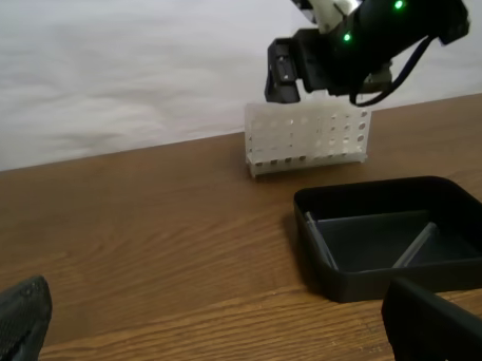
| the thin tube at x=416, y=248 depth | 36 cm. |
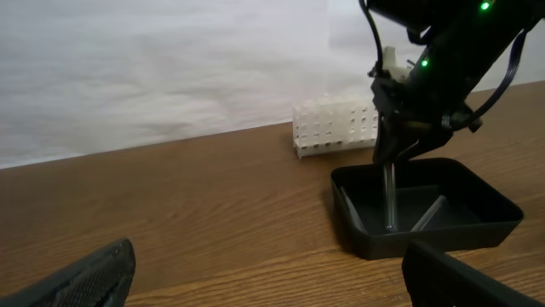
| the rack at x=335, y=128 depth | 49 cm. |
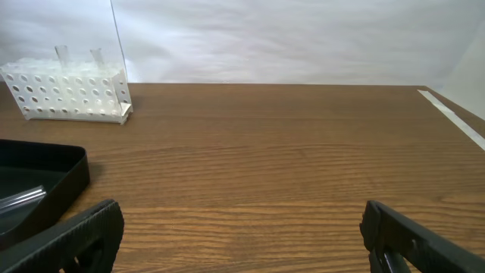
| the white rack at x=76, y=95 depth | 41 cm. |
